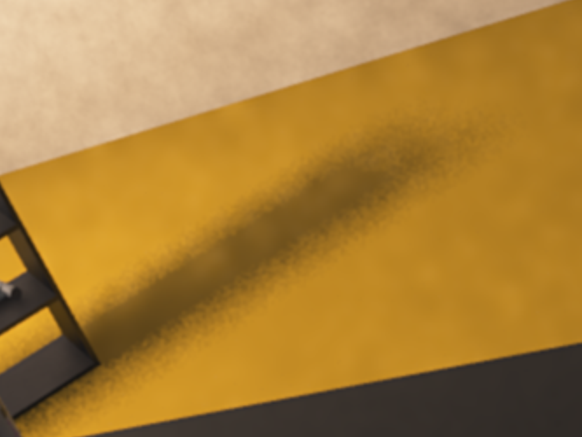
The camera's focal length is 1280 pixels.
Which sits closer to the camera, point x=2, y=198 or point x=392, y=434, in this frame? point x=392, y=434
In this picture, how far from the camera is point x=575, y=392, in millimeters? Leave out the unit. 781
What's the distance from my viewpoint to point x=208, y=350, in millimeters? Leave out the unit. 2548
Estimate how far from the lens point x=401, y=420 is. Answer in millimeters. Leave out the unit. 830
